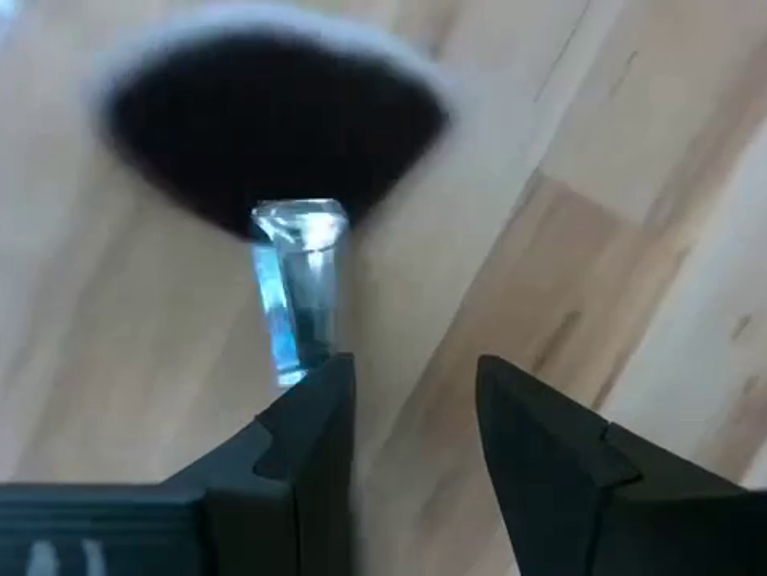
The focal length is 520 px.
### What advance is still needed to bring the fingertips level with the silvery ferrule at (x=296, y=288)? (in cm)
0.7

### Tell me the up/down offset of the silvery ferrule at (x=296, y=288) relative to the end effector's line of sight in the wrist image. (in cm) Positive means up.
+1.9

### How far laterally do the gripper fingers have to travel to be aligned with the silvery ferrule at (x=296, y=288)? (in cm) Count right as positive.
-2.7

